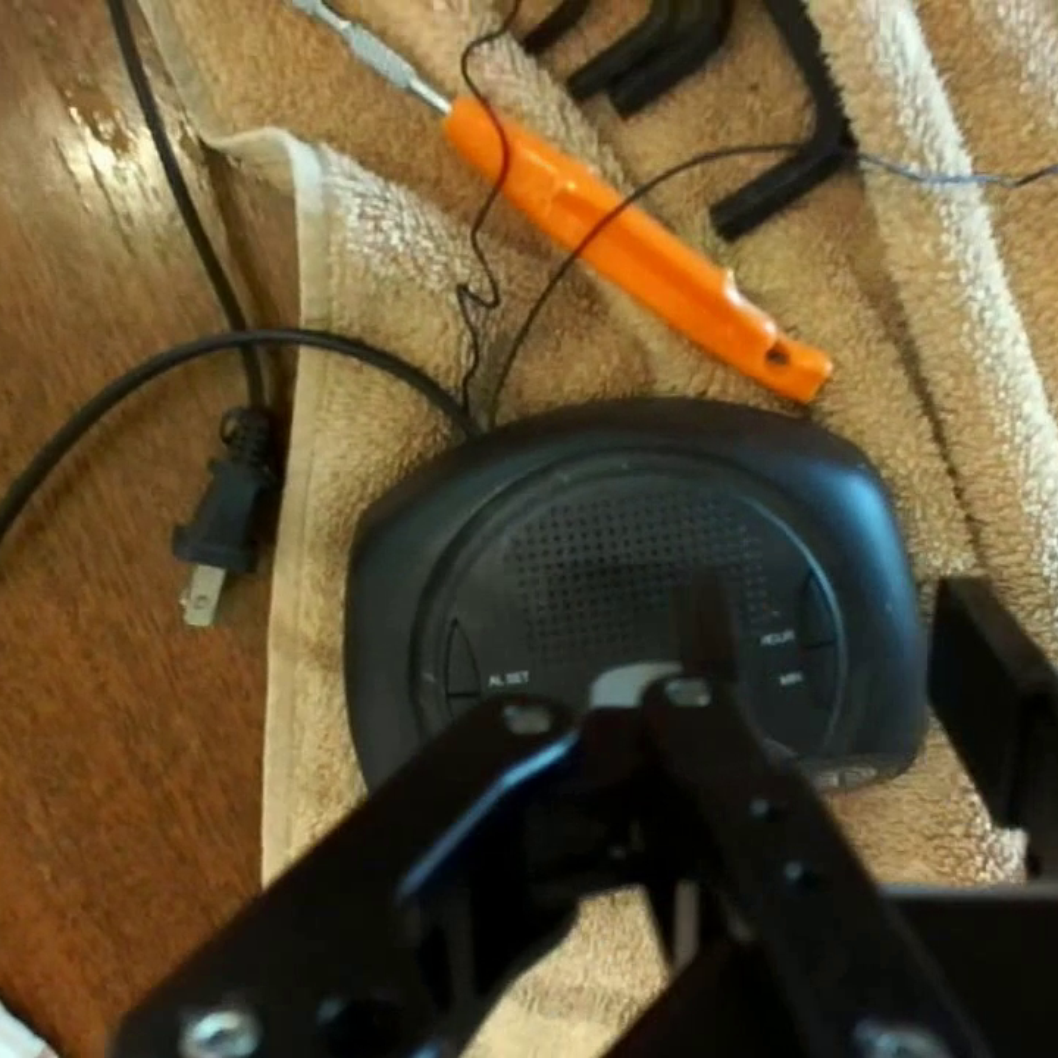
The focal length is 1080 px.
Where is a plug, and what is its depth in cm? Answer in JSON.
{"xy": [213, 541], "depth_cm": 25.8}
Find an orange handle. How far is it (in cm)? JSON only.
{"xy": [559, 193], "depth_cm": 24.3}
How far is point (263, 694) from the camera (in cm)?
28.0
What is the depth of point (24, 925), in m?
0.29
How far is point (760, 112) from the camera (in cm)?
26.7
